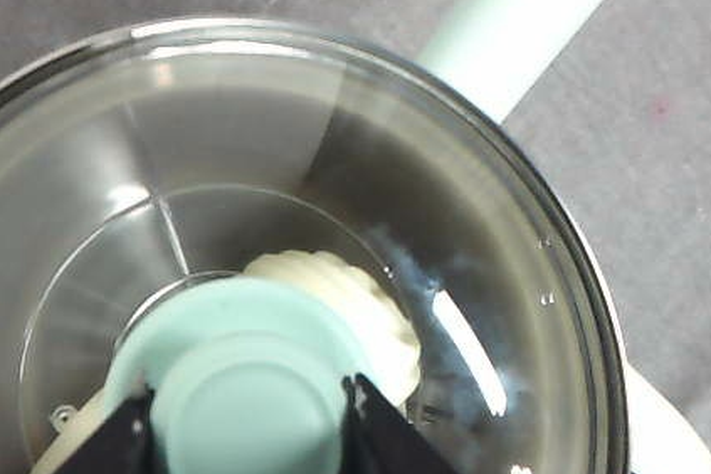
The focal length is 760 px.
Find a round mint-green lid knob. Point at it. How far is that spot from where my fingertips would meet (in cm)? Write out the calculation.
Where the fingertips would meet: pixel (257, 406), depth ≈ 12.3 cm
Round mint-green lid knob: pixel (247, 407), depth ≈ 10.7 cm
Forward = object depth − fingertip depth = 10.7 − 12.3 = -1.6 cm
Right of the fingertips ≈ -0.1 cm
Down from the fingertips ≈ -0.4 cm
Straight-line distance = √(forward² + right² + down²) = √((-1.6)² + (-0.1)² + (-0.4)²) = 1.7 cm
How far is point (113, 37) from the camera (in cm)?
15.3
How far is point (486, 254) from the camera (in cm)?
16.3
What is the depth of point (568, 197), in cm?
31.0
